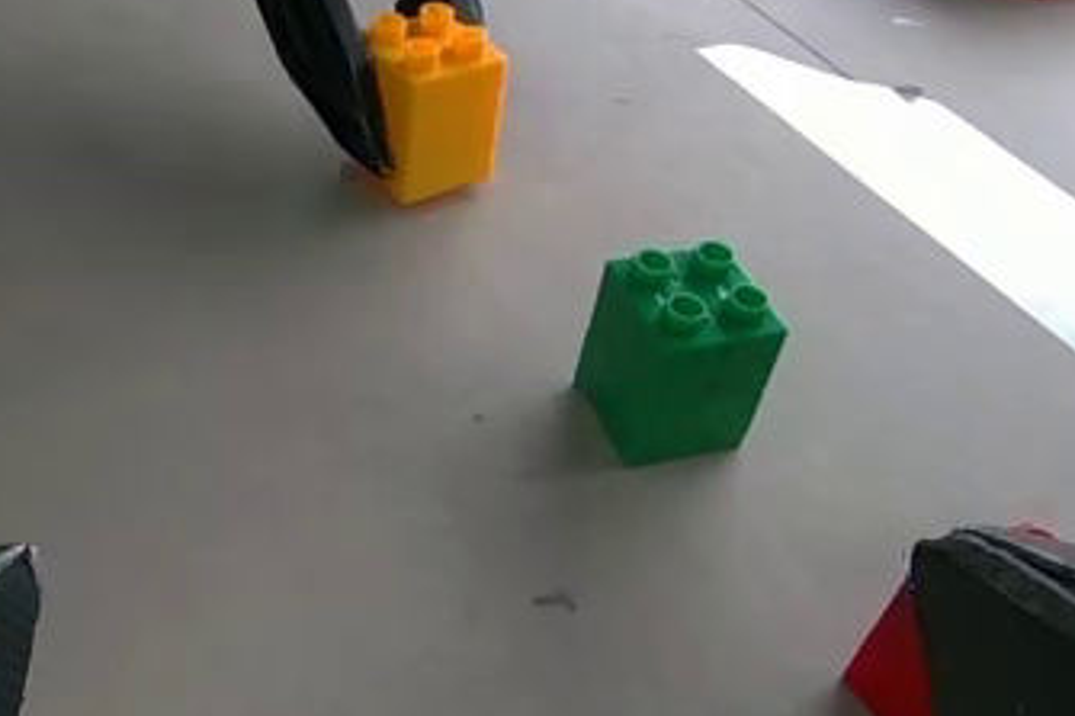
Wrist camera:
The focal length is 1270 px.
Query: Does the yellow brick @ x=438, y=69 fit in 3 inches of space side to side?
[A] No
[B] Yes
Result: B
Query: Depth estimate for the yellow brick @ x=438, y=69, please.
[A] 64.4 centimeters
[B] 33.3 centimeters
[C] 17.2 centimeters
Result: B
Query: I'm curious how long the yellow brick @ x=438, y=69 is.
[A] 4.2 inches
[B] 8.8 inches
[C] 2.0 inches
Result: C
